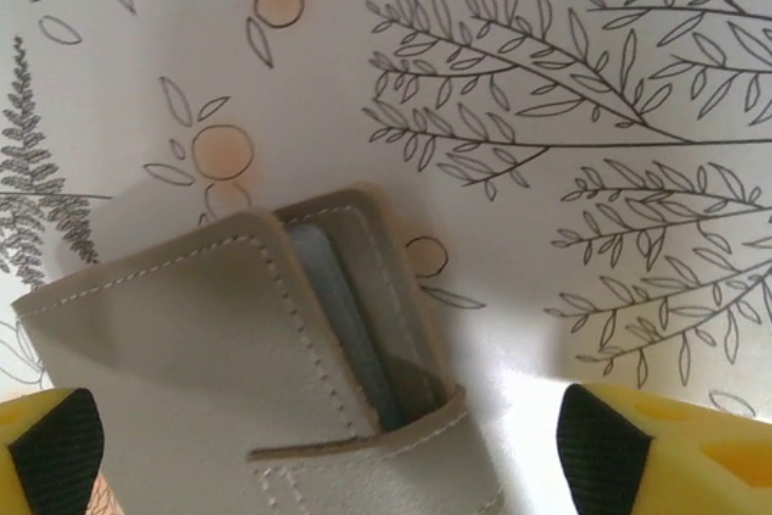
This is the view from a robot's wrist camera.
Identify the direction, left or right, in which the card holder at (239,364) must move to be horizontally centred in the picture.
right

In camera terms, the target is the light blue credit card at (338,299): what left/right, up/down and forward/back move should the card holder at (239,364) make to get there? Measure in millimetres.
17mm to the right / 11mm up / 1mm back

